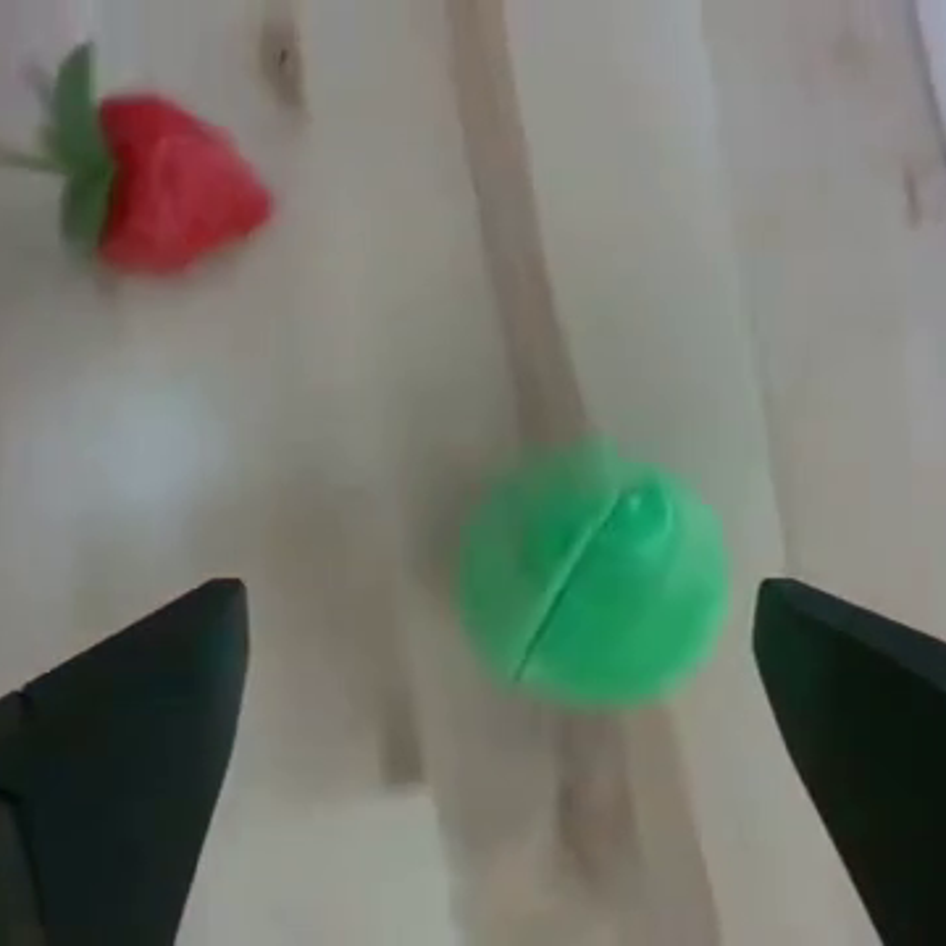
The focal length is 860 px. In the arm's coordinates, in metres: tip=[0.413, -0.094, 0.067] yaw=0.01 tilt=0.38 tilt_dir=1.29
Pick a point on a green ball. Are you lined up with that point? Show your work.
Green ball: at (592, 571)
Spot straight below the gripper: (457, 560)
Error right in the image ≈ 0.021 m
Error up in the image ≈ 0.001 m
Image right, in the arm's axes = (cos(yaw), sin(yaw)) = (cos(0.01), sin(0.01)) = (1.000, 0.010)
Image up, in the arm's axes = (-sin(yaw), cos(yaw)) = (-0.010, 1.000)
Move = error right × image right + error up × image up = 0.021 × (1.000, 0.010) + 0.001 × (-0.010, 1.000) = (0.021, 0.001) m
Goal = tip + move = (0.413, -0.094) + (0.021, 0.001) = (0.434, -0.093) m
Length of the move = √(0.021² + 0.001²) = 0.021 m
Lined up (within 0.02 m)? 0.021 ≥ 0.02, so no
